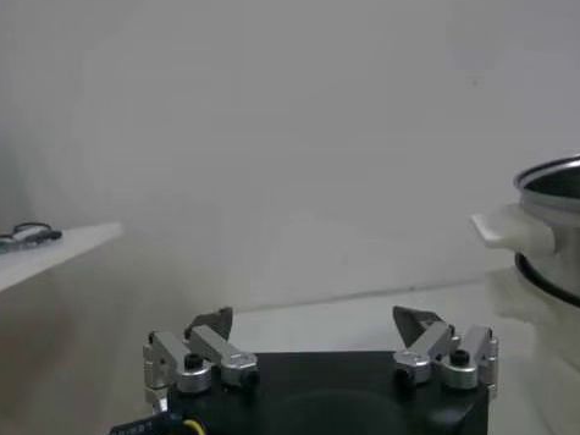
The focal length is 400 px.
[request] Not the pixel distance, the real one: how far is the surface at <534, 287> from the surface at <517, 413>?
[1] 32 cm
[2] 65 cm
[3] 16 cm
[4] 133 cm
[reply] [3] 16 cm
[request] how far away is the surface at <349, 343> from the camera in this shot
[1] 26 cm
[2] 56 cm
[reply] [2] 56 cm
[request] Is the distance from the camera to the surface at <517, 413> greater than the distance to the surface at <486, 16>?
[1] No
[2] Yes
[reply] [1] No
